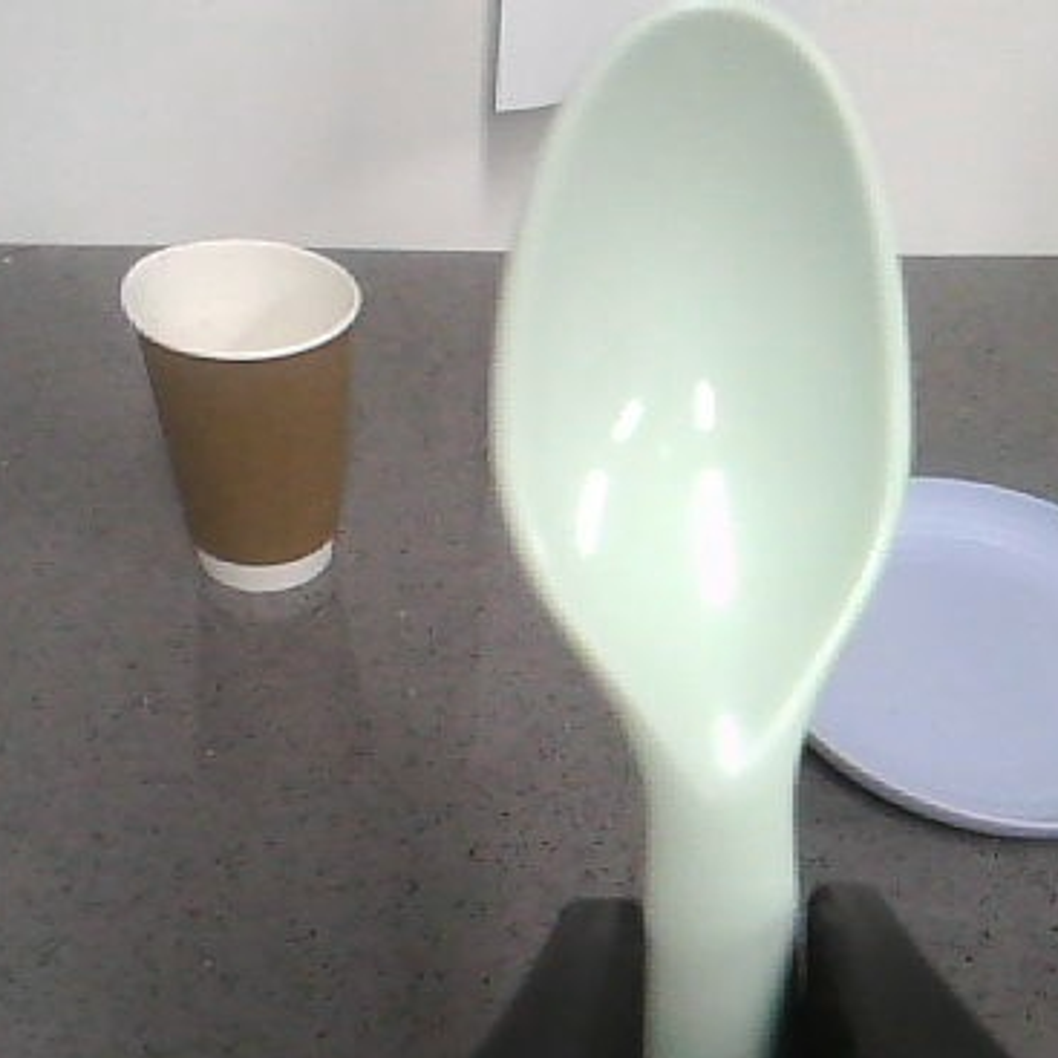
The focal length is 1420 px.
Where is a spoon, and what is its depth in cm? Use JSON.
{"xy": [699, 390], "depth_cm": 14.1}
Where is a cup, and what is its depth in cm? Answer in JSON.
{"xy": [243, 324], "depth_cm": 60.2}
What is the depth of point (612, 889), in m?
0.54
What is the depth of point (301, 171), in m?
0.81
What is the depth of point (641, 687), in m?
0.12
